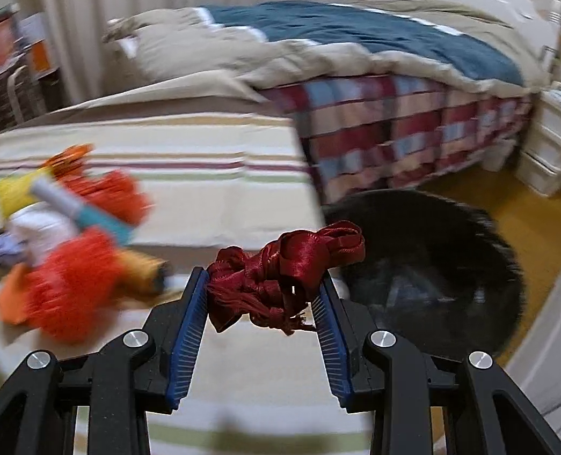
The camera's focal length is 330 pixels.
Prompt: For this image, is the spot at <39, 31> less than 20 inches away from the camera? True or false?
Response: false

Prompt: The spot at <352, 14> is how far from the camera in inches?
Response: about 53.9 inches

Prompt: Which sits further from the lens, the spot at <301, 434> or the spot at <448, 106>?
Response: the spot at <448, 106>

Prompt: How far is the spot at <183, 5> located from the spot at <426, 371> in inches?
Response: about 86.9 inches

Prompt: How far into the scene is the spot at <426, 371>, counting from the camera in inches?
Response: about 2.8 inches

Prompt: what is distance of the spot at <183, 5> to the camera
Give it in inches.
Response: about 65.0 inches

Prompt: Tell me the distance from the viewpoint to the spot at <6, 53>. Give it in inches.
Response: about 35.2 inches

